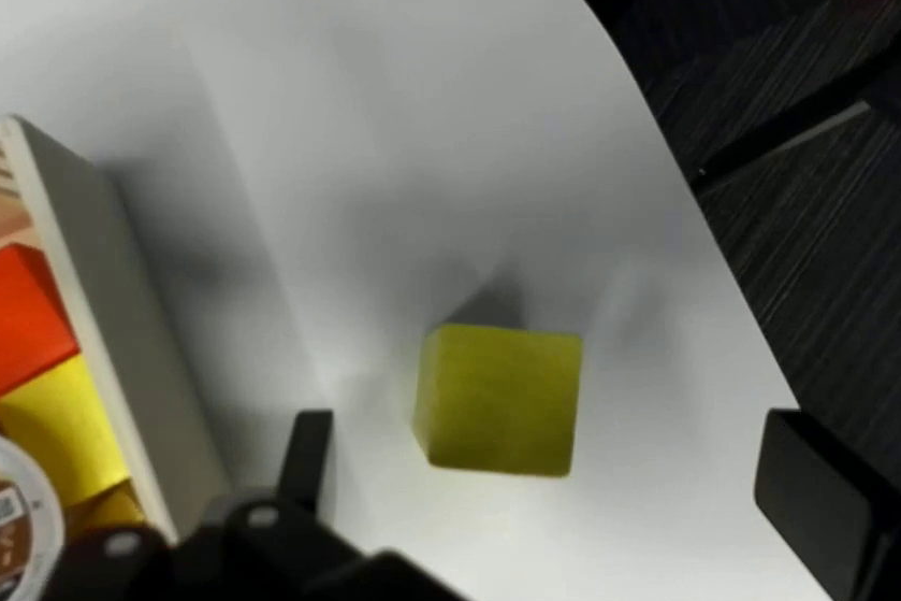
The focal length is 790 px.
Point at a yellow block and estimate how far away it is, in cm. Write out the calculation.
Location: (48, 413)
Opposite edges: (34, 379), (93, 496)
Size in the image = sqrt((93 - 34)^2 + (496 - 379)^2) = 131 px
Actual size: about 3.1 cm
Distance from the camera = focal length * actual size / size in the image = 790 * 3.1 / 131 = 18.7 cm
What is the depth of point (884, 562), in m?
0.096
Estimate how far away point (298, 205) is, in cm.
21.5
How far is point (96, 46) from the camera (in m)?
0.212
